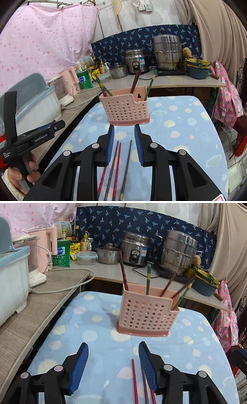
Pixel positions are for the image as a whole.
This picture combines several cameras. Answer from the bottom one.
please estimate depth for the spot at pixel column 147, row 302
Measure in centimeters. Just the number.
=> 32.3
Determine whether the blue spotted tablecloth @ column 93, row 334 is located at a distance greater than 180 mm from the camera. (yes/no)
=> Yes.
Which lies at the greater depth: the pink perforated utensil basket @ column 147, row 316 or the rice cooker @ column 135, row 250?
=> rice cooker
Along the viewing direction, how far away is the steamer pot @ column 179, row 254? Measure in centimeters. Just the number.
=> 73.4
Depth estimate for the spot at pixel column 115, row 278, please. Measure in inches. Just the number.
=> 26.2
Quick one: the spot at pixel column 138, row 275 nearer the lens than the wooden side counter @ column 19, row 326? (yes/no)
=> No.
